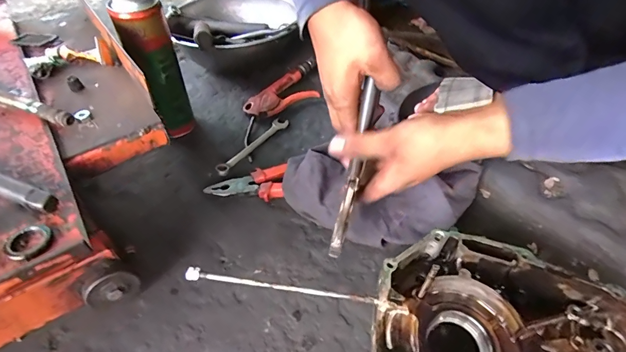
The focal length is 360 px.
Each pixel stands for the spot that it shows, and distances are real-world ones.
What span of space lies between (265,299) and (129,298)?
0.14m

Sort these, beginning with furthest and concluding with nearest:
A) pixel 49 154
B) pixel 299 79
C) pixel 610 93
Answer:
pixel 299 79 → pixel 49 154 → pixel 610 93

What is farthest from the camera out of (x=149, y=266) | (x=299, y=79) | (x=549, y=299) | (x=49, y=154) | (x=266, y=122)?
(x=299, y=79)

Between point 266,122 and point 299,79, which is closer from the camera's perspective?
point 266,122

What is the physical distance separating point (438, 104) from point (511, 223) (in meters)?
0.18

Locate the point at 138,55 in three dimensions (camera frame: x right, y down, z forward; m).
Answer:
(-0.230, -0.158, 0.476)

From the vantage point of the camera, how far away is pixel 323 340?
1.187 feet

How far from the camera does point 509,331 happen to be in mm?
317

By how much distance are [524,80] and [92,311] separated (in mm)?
530

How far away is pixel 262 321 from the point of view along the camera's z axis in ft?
1.23

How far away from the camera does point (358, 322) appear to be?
1.218 feet

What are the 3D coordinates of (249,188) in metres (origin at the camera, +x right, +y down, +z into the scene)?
(-0.085, 0.017, 0.486)

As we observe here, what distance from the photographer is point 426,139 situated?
1.023 feet

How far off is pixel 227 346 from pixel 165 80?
0.36 meters

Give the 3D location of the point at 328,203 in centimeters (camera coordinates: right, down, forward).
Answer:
(1.9, 3.3, 42.7)

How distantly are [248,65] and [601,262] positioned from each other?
1.965 feet

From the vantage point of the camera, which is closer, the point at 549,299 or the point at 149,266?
the point at 549,299

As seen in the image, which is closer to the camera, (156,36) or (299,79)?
(156,36)

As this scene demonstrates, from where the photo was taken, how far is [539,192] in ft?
1.49

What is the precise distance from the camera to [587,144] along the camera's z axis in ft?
0.91

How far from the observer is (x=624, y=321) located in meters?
0.33

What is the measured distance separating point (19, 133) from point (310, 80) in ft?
1.51

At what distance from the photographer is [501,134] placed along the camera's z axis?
0.979ft
